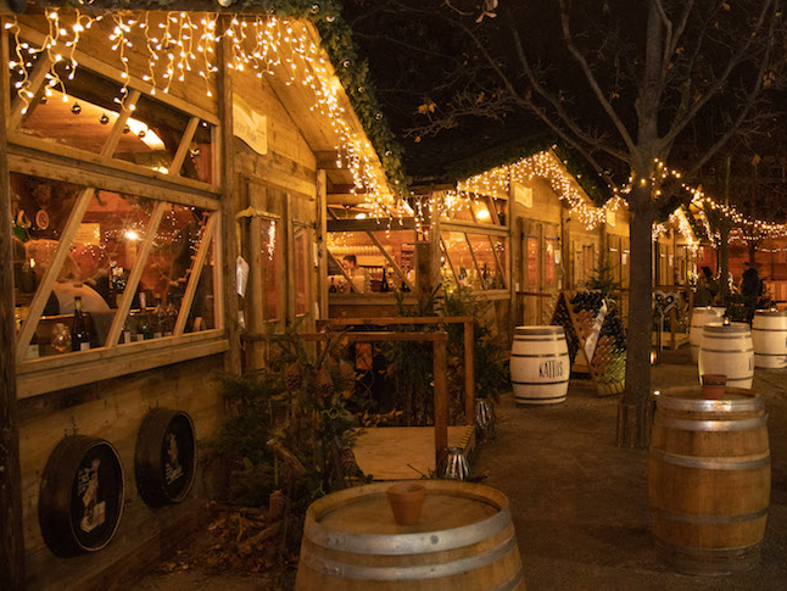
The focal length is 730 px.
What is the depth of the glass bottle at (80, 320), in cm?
434.8
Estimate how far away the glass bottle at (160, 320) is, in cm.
528.5
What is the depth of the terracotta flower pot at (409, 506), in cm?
241.0
